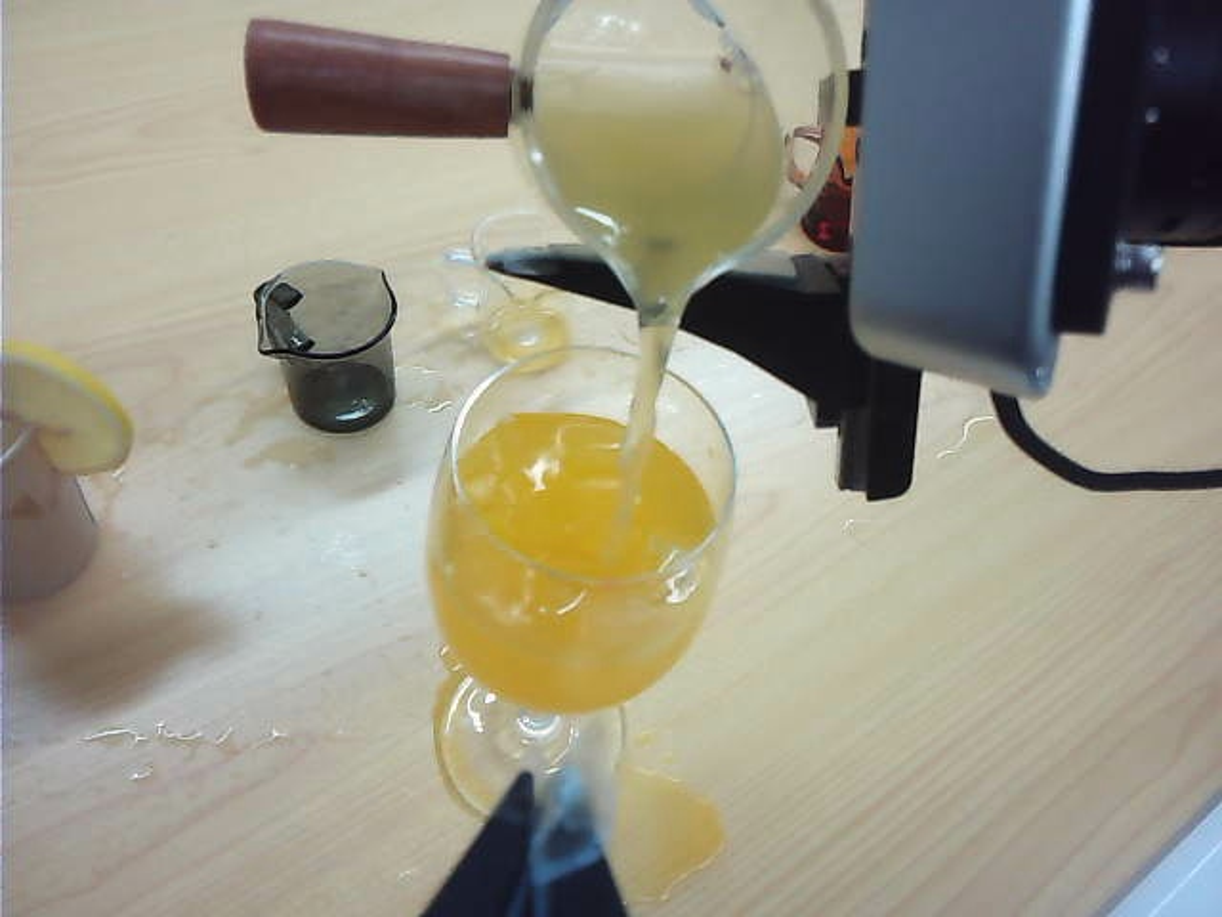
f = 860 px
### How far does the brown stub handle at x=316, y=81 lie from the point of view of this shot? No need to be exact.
6 inches.

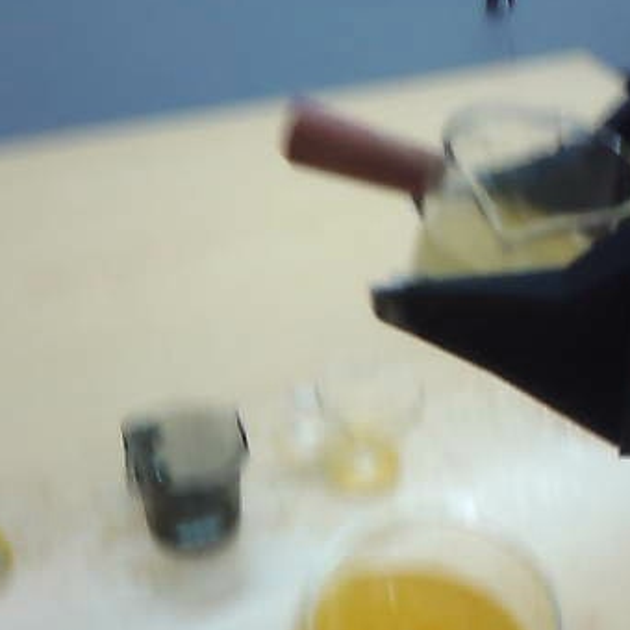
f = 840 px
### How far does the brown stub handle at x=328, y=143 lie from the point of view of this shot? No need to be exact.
10 inches.

